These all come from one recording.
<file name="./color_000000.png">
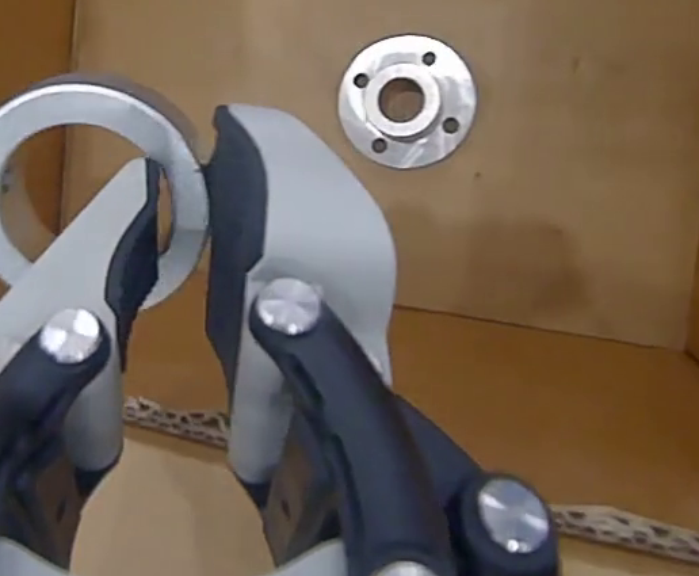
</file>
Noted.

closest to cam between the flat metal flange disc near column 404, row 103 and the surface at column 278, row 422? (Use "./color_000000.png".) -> surface at column 278, row 422
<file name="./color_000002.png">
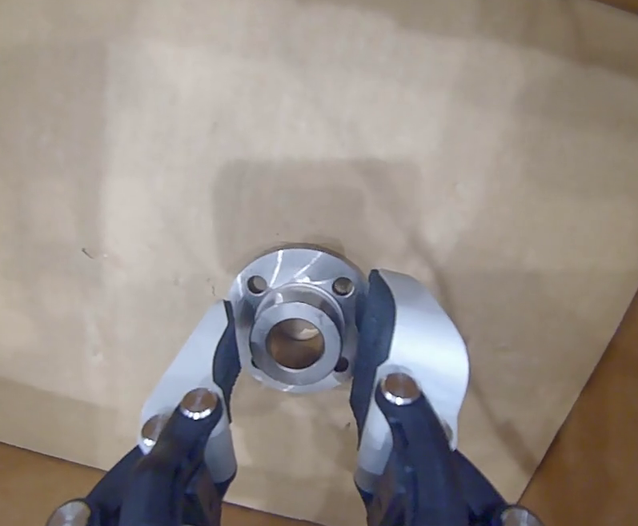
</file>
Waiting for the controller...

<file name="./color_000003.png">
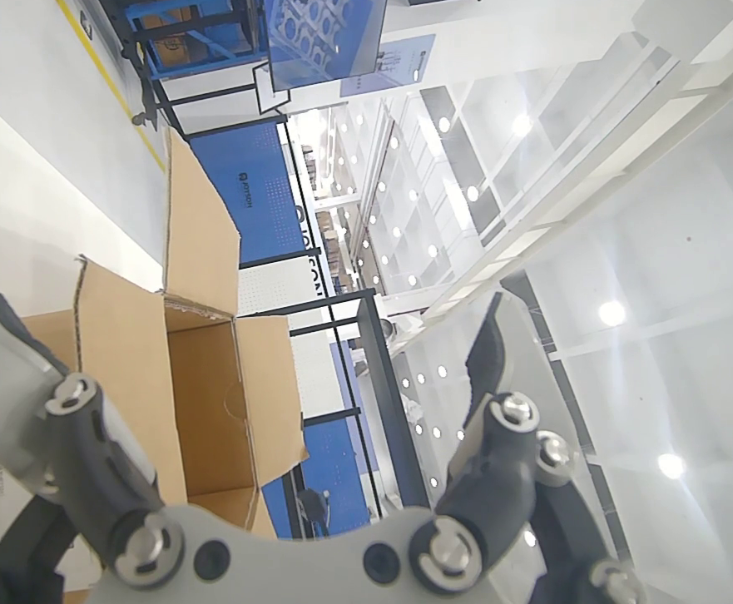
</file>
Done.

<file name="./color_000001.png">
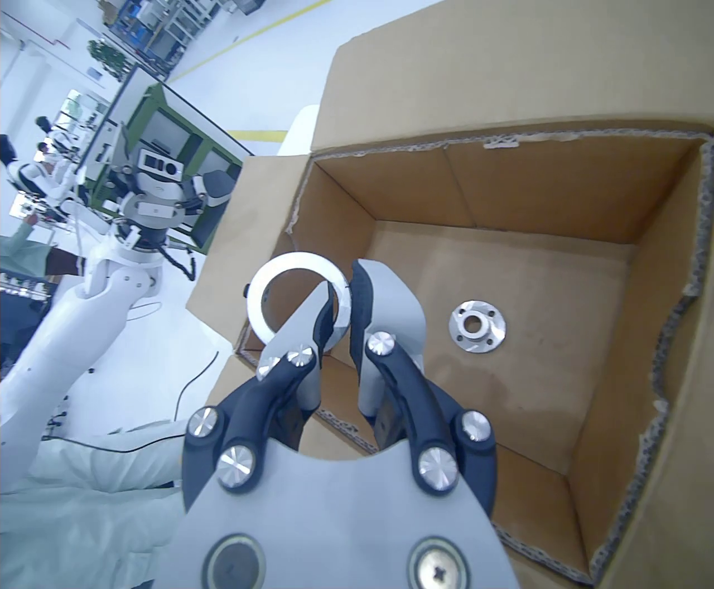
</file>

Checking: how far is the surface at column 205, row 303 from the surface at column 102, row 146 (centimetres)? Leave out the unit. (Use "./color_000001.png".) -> 181.7
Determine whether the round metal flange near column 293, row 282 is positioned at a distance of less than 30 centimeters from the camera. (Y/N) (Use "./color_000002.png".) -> Y
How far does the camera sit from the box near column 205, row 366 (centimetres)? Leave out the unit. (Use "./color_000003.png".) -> 47.4
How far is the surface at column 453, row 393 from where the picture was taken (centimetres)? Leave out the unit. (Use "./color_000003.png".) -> 683.1
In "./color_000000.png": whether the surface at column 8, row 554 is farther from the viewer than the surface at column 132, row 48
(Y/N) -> N
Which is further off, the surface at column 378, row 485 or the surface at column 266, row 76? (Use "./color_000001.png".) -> surface at column 266, row 76
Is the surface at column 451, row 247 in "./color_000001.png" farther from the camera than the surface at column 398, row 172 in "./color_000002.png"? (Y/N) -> Y
